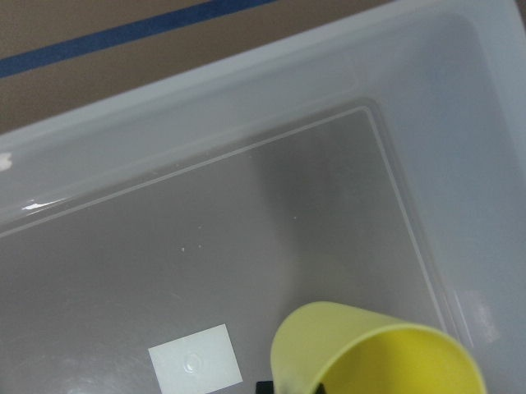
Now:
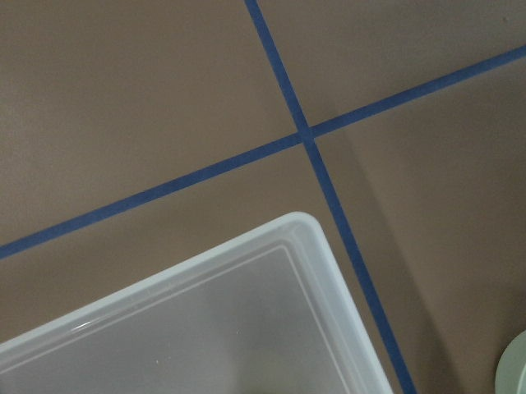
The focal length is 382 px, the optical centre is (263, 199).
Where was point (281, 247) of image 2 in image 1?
[362, 109]
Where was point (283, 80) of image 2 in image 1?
out of view
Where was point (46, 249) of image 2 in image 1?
[25, 82]
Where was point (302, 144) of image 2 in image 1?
out of view
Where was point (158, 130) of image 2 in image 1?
out of view
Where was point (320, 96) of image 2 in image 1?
out of view
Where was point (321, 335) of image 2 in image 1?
[407, 229]
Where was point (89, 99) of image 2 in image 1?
out of view
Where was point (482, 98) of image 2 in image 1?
out of view
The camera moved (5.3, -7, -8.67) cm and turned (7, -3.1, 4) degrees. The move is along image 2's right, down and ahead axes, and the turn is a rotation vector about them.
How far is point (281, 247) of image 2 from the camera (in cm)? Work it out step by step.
In image 1: (362, 109)
Lens distortion: small
With the camera's turn undone = (362, 109) rotated by (-7, 3.1, -4) degrees = (377, 149)
Shift in y = 149 − 247 = -98 px
Pixels from centre = 149 − 199 = -50 px
Depth = (focal length × move down − pixels from centre × move ahead) ÷ shift = (382 × (-7) − (-50) × (-8.67)) ÷ (-98) = (-2674 − 433.5) ÷ (-98) = -3107.5 ÷ (-98) = 31.7 cm
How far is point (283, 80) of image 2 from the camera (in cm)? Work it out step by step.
In image 1: out of view, so can't triangulate
Estimated depth ≈ 33.1 cm
